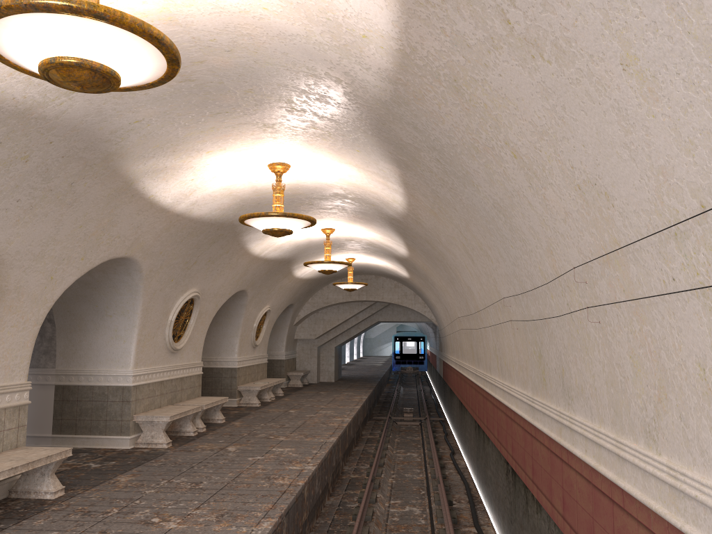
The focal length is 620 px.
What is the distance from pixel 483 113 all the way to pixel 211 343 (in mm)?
13378

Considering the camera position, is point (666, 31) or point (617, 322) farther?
point (617, 322)

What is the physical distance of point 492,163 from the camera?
412 cm

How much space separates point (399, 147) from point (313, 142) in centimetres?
153

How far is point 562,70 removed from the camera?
8.15 ft

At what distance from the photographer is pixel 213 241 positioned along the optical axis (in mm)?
10672

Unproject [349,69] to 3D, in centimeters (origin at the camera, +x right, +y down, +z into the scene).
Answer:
(-5, -146, 456)

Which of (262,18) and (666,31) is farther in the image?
(262,18)

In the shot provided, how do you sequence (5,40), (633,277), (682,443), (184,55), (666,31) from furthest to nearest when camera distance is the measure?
(184,55), (5,40), (633,277), (682,443), (666,31)

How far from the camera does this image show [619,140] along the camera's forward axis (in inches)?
93.6

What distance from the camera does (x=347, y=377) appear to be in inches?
1079

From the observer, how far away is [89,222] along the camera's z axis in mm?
7176

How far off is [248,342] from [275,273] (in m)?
2.33

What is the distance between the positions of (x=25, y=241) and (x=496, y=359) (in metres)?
5.77

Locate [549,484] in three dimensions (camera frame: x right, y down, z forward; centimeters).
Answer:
(162, 182, 515)

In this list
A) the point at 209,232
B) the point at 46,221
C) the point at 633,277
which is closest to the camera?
the point at 633,277

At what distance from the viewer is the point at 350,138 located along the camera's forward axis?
20.9 ft

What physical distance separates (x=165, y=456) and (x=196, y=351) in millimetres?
3822

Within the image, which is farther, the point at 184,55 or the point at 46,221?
the point at 46,221

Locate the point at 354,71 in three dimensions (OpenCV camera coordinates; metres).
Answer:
(-0.01, -1.44, 4.56)

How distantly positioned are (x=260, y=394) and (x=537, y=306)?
13.1 meters

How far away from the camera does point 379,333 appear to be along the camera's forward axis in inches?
2326

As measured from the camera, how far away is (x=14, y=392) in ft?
22.7
